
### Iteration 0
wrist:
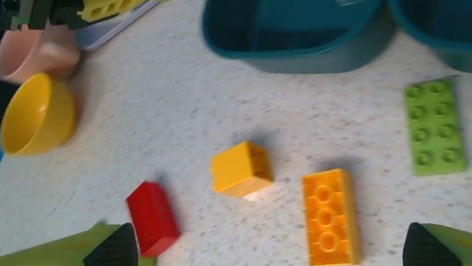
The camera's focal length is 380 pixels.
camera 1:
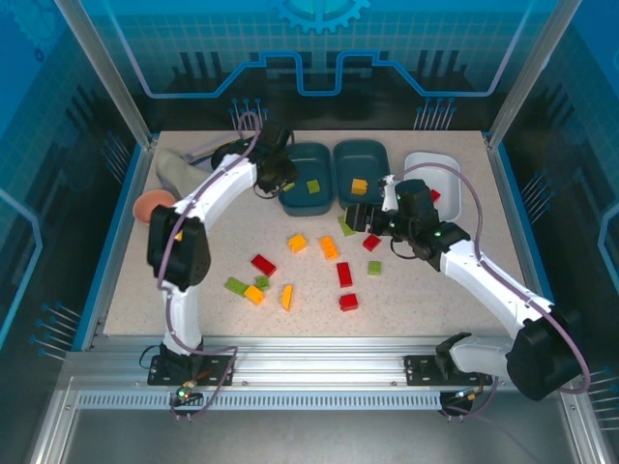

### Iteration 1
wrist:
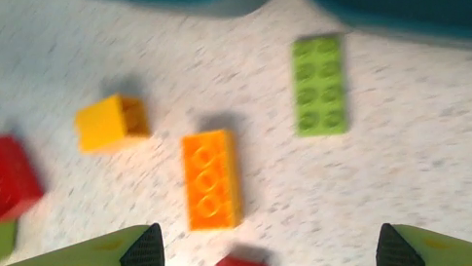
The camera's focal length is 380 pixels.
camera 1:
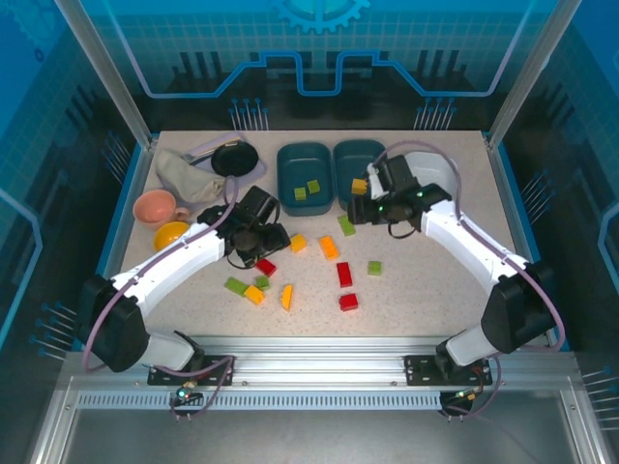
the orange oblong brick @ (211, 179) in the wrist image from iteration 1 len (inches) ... 2.5
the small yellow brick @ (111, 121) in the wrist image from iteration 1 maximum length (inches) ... 2.1
